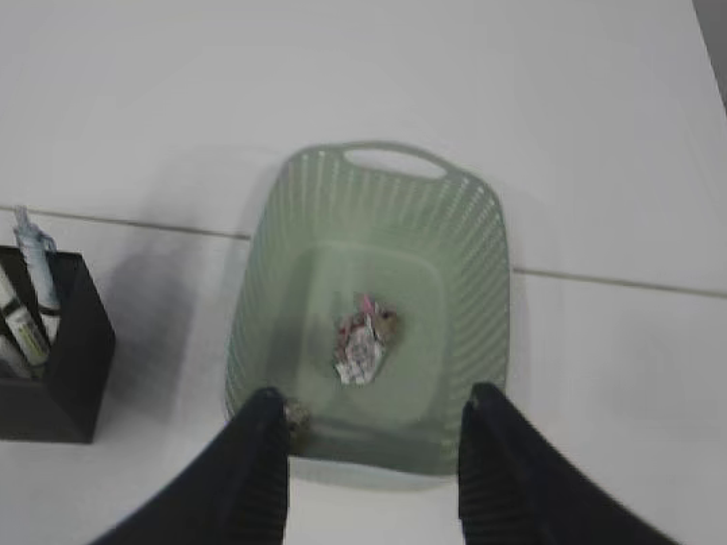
[request] In terms of distance from the camera, by what margin does point column 151, row 413 exceed point column 176, row 514?
A) 13.3 inches B) 27.2 inches
[reply] A
[request] How far does the camera sit from point column 573, row 362?
A) 9.3 inches B) 18.6 inches C) 4.6 inches
[reply] B
[request] Is it the case that point column 424, row 451 lies farther from the camera than point column 155, row 126?
A) Yes B) No
[reply] B
[request] Can you estimate how far point column 573, row 362 is from point column 385, row 38?
A) 43.5 inches B) 24.3 inches C) 13.6 inches D) 77.8 inches
[reply] C
[request] Work out whether point column 385, row 38 or point column 167, row 292 is the more distant one.
A) point column 167, row 292 B) point column 385, row 38
[reply] B
